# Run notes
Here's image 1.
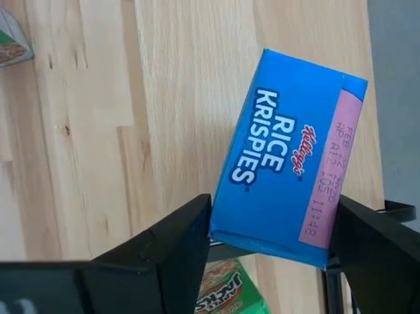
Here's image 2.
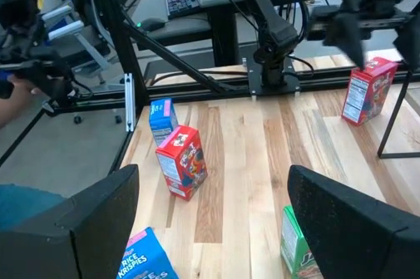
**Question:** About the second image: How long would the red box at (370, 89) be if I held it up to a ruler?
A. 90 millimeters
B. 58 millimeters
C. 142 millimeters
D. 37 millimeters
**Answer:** C

